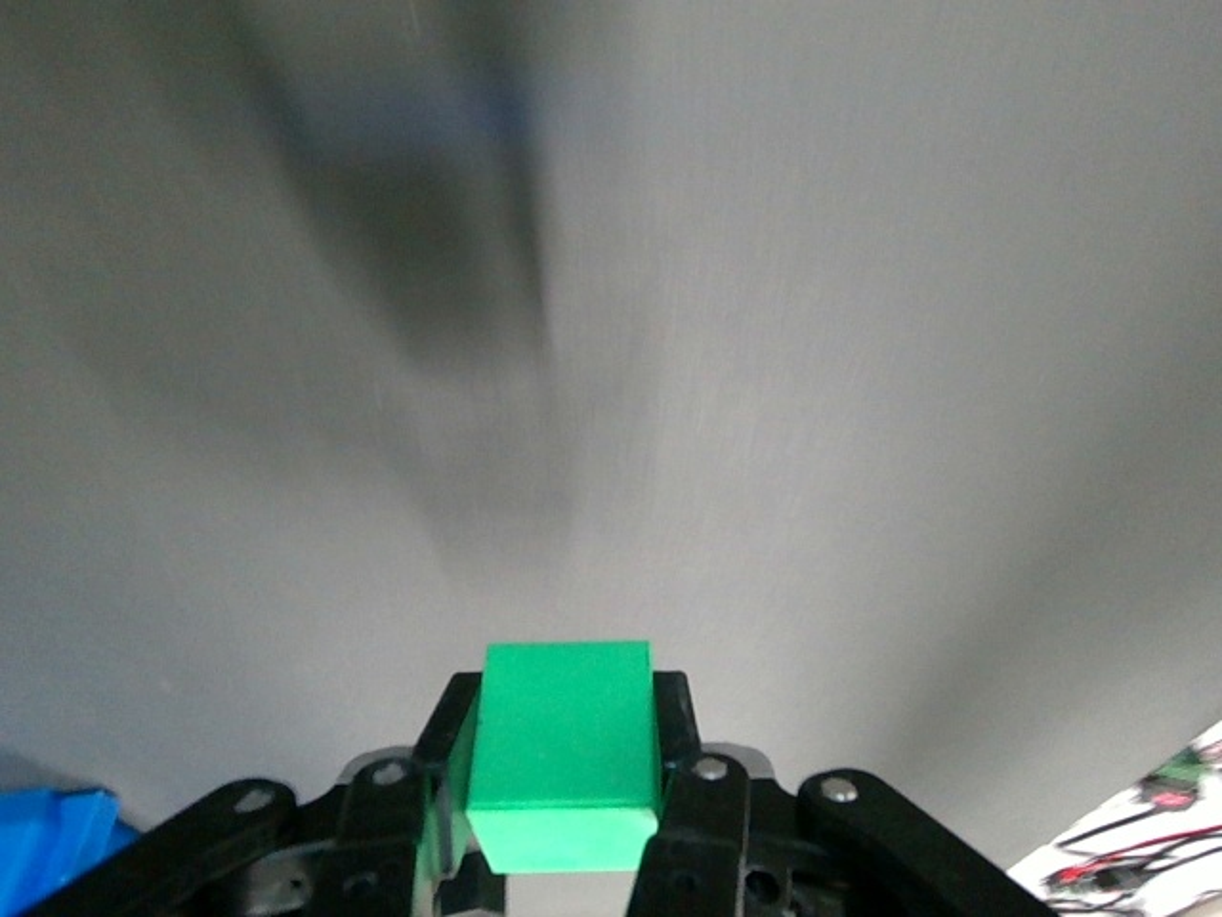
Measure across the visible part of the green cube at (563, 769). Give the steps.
Actual size ~ 4.5 cm
Endpoints: (561, 645), (565, 872)
Apparent size = sqrt((565 - 561)**2 + (872 - 645)**2) = 227 px
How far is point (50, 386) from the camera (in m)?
0.183
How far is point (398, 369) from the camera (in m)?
0.189
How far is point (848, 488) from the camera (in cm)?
23.9
